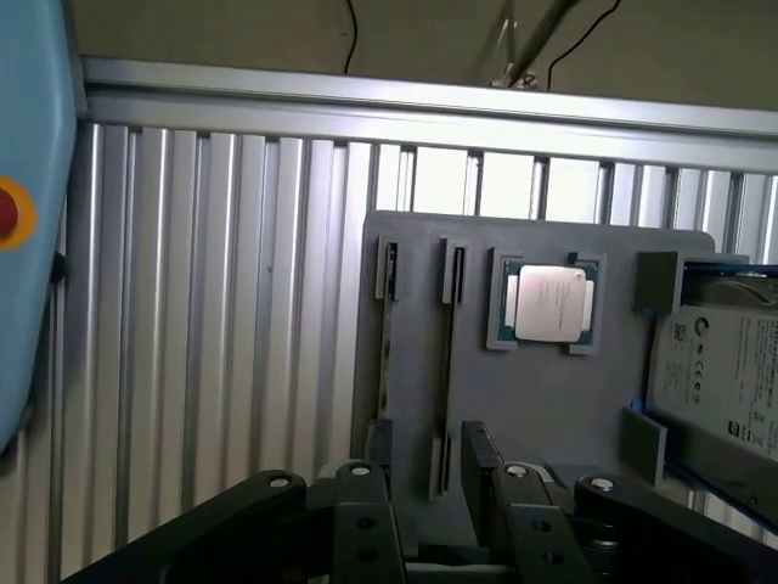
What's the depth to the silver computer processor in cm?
around 26.7 centimeters
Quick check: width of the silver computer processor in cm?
around 3.8 centimeters
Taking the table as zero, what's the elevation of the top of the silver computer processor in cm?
around 2.3 centimeters
